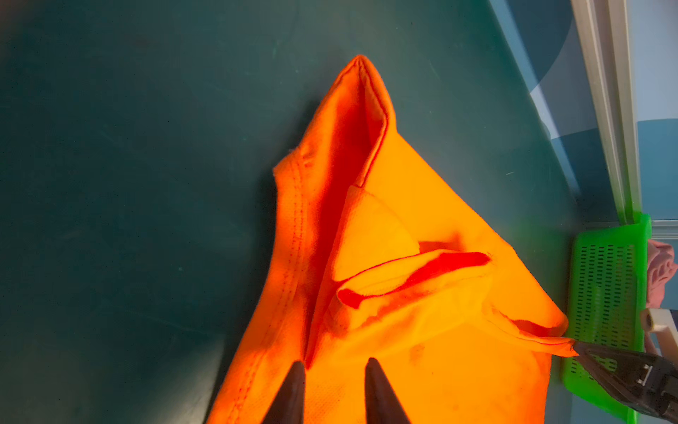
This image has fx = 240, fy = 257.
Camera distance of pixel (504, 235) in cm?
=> 28.6
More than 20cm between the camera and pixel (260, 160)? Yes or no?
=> No.
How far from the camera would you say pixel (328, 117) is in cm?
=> 12.1
